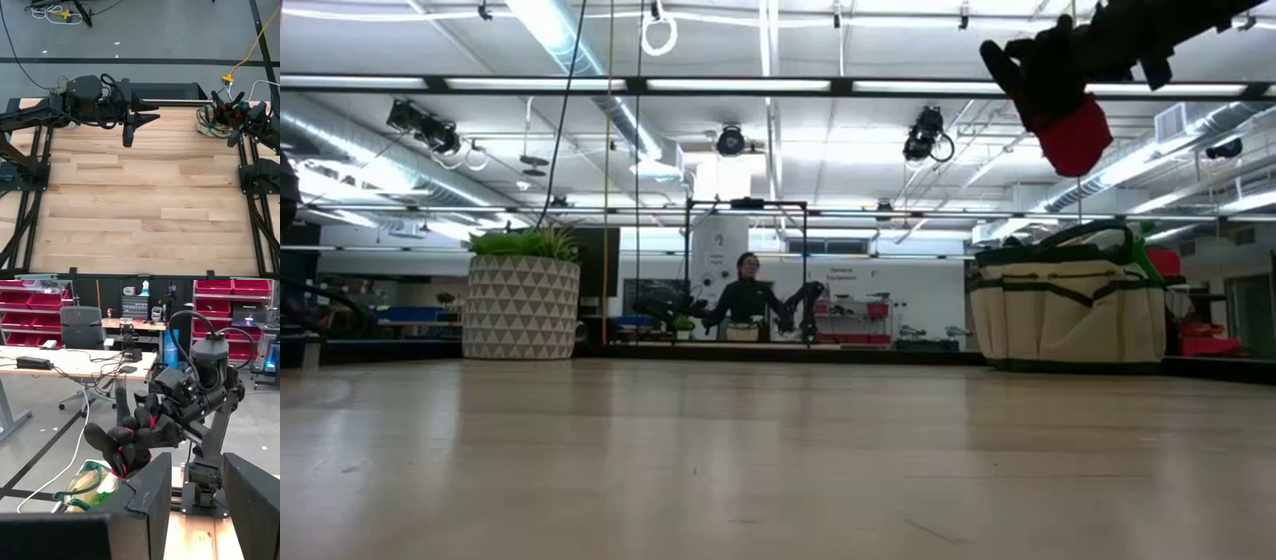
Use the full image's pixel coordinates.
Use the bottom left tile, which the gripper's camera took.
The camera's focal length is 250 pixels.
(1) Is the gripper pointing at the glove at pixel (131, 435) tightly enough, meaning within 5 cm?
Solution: no
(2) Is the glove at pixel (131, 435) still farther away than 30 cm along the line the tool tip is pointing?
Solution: no
